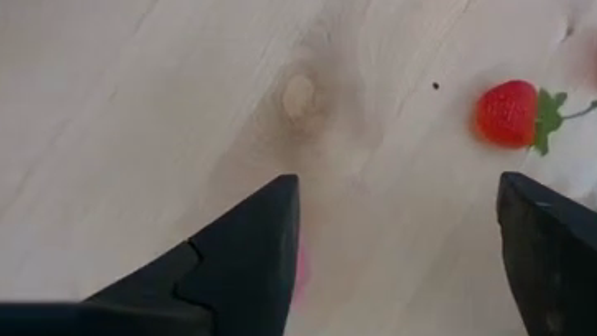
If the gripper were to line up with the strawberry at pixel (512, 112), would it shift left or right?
right

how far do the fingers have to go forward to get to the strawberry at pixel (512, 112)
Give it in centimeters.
9.6 cm

